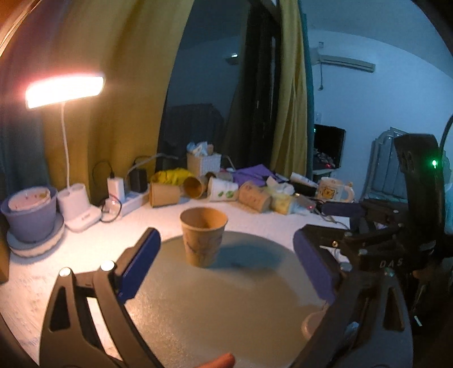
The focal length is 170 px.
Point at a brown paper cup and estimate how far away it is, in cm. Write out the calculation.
Location: (162, 194)
Opposite edges: (164, 184), (164, 205)
Apparent size = 205 - 184 = 21 px
True size ≈ 5.6 cm
Distance = focal length · true size / apparent size = 170 · 5.6 / 21 = 45.3 cm
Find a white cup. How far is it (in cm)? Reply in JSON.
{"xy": [331, 188], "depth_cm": 51.6}
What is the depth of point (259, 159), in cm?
123.3
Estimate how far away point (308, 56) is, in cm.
99.9
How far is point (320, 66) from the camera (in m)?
1.58
